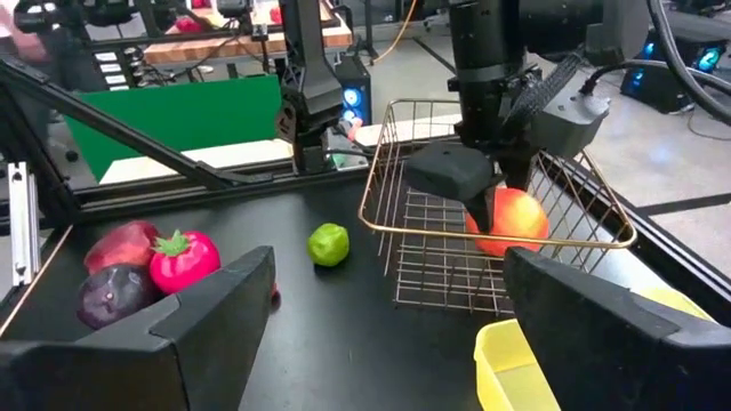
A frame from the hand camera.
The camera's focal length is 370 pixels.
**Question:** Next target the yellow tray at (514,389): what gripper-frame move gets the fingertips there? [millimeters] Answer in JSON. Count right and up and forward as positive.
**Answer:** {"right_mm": 116, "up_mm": -202, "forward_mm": 139}

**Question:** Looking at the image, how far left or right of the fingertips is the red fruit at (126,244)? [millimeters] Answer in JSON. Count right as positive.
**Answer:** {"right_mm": -267}

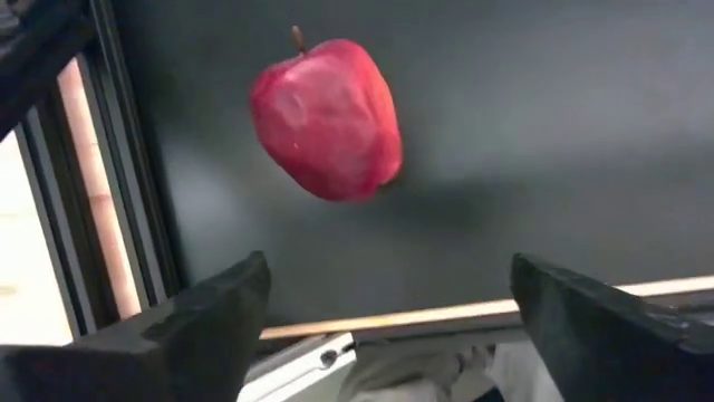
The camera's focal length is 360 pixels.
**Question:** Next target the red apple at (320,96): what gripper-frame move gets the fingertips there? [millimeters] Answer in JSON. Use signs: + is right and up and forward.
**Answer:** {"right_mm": -28, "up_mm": 46, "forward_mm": 71}

